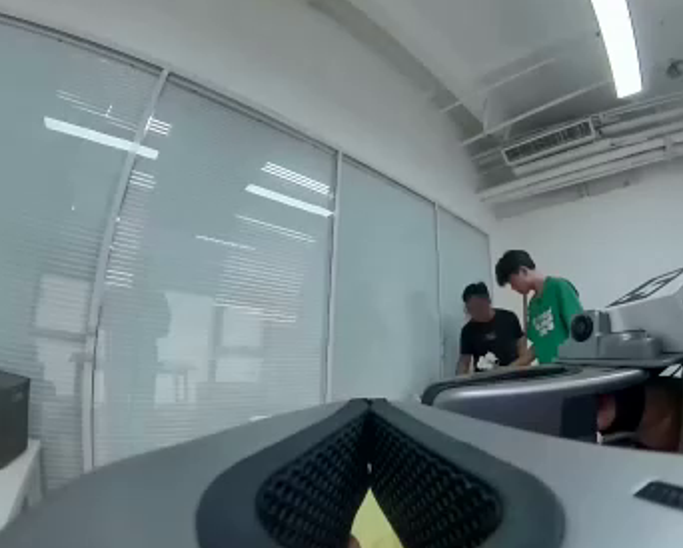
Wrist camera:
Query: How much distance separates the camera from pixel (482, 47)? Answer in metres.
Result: 1.967
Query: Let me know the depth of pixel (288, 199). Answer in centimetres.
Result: 159.7
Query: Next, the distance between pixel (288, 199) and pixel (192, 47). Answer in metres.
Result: 0.983
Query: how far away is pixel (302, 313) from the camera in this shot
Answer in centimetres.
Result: 157.3
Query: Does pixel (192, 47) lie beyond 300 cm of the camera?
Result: no
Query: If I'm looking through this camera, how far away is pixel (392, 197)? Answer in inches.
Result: 85.0
